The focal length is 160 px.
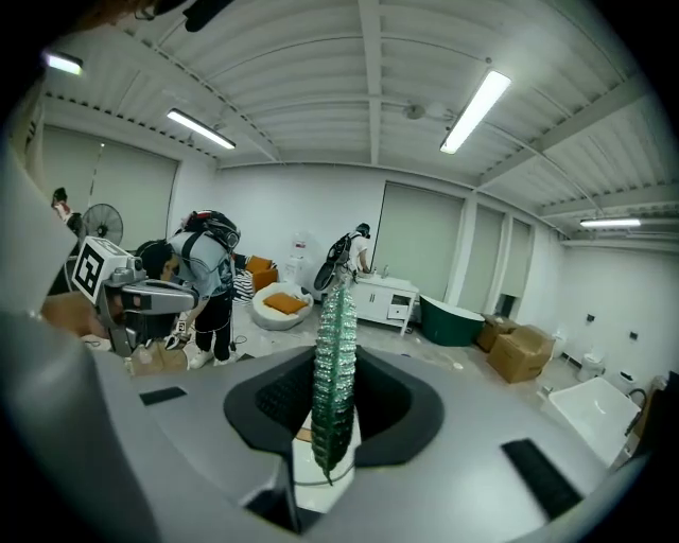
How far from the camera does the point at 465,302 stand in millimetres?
2748

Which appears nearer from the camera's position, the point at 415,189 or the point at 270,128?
the point at 270,128

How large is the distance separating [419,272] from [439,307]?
2.519 ft

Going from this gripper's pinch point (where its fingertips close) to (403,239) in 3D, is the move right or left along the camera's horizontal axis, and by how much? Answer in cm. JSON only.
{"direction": "right", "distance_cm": 116.1}

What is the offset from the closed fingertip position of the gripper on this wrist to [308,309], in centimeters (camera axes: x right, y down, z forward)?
(-49.7, 56.1, 221.7)

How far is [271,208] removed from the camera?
3.039 metres

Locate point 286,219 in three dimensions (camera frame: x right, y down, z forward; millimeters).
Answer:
(-1096, -993, 3015)

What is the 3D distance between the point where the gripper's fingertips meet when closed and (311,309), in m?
2.389

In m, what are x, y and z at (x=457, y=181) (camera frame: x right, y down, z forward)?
(2.038, -1.523, 2.221)

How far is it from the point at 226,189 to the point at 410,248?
14.426 feet

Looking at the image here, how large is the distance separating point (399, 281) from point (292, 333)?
1.919 m

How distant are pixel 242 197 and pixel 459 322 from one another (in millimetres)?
4889

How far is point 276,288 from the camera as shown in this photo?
2502mm

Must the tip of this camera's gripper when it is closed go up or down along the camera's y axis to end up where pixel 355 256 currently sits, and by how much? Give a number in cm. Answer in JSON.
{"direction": "up", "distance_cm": 23.3}

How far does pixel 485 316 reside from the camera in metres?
2.300

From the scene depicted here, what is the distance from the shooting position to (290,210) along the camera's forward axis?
9.792ft

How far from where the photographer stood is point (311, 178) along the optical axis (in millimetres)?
2847

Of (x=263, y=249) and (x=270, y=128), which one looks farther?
(x=263, y=249)

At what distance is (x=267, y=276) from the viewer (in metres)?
2.884

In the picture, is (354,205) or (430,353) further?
(354,205)

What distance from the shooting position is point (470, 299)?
2.720 metres

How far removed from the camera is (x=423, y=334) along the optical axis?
2477mm

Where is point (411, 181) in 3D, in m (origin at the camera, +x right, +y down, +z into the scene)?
(1.286, -1.608, 2.599)

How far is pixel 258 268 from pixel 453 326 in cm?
362.6

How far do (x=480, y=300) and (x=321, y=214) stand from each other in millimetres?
3702
